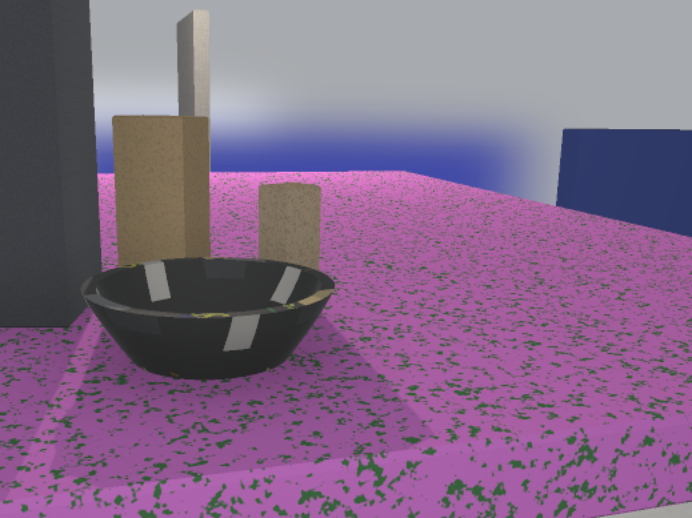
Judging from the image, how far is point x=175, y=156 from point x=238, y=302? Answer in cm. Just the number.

8.7

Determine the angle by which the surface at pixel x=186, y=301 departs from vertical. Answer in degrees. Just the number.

33

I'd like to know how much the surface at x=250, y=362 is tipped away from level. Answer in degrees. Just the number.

56

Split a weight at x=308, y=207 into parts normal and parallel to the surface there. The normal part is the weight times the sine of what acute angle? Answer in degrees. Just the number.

0

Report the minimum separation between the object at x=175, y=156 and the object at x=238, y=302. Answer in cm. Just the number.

4.7

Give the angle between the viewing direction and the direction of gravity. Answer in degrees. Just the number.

78

